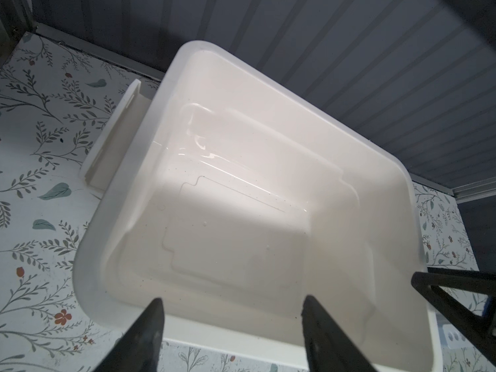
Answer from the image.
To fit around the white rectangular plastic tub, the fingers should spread 9.1 inches.
